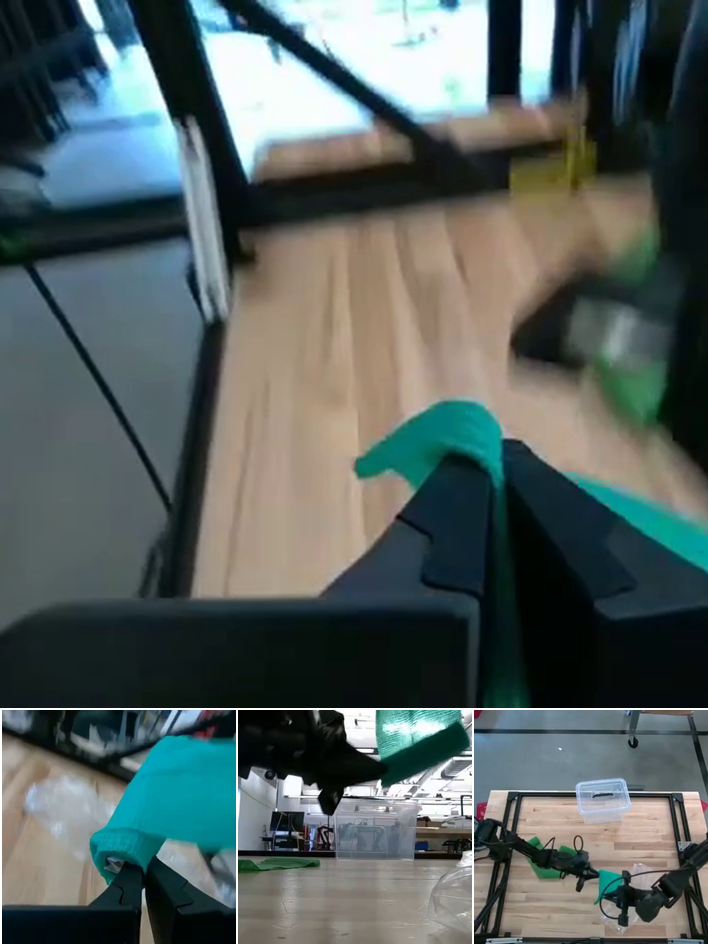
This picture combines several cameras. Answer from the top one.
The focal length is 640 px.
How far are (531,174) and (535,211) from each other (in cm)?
4.7

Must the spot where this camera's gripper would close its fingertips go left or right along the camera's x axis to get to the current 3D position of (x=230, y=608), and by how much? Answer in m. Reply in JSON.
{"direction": "left", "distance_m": 0.031}

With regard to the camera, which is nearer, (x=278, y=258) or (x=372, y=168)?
(x=278, y=258)

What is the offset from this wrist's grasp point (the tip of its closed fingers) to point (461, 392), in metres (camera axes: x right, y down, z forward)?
(0.049, 0.007, 0.316)

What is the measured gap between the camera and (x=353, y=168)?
0.625 metres

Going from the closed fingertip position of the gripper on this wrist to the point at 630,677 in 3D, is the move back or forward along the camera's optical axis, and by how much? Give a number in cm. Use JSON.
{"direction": "back", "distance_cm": 5.9}

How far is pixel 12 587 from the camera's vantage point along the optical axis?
124.5 centimetres

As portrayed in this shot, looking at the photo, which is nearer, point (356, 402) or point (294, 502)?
point (294, 502)

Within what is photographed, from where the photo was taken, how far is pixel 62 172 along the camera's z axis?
2.411 metres

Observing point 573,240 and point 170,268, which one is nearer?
point 573,240

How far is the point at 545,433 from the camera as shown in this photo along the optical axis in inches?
15.28

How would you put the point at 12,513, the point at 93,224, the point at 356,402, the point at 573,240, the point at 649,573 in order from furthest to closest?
the point at 12,513 → the point at 93,224 → the point at 573,240 → the point at 356,402 → the point at 649,573

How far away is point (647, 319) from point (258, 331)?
1.147 feet

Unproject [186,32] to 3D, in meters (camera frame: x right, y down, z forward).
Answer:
(-0.119, -0.231, 0.473)

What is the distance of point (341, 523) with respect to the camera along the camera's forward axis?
1.217 ft

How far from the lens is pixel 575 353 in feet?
0.676

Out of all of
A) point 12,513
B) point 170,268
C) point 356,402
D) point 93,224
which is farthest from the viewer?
point 170,268

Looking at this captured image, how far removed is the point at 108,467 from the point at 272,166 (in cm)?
96.3

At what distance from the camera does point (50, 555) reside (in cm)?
127.8

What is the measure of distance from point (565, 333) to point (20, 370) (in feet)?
5.687

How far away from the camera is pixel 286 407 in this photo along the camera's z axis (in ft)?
1.447

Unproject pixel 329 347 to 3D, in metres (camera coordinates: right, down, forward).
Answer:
(-0.016, -0.005, 0.476)

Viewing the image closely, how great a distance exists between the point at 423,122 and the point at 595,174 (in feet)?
0.562

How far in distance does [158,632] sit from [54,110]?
2.970 metres

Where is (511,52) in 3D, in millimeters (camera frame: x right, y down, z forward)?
(334, -635, 1303)

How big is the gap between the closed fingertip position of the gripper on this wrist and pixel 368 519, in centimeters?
27.4

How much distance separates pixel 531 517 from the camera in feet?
0.246
